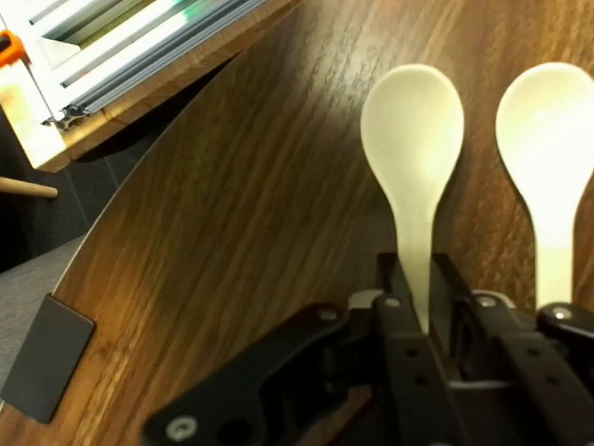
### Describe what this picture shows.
A black robotic gripper is positioned around the handle of a pale cream spoon on a dark wooden table, with a second similar spoon to its right.

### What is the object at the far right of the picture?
A pale cream spoon

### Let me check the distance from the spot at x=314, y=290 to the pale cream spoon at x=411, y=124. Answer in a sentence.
The distance separating the spot at x=314, y=290 and the pale cream spoon at x=411, y=124 is roughly 76 millimetres.

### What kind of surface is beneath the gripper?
It is a brown wooden tabletop with a visible grain and a curved edge.

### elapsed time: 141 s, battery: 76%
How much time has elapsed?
The elapsed time is 141 s.

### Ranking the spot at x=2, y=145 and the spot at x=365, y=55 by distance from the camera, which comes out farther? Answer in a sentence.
Ranking the spot at x=2, y=145 and the spot at x=365, y=55 by depth, the farther comes out as the spot at x=2, y=145.

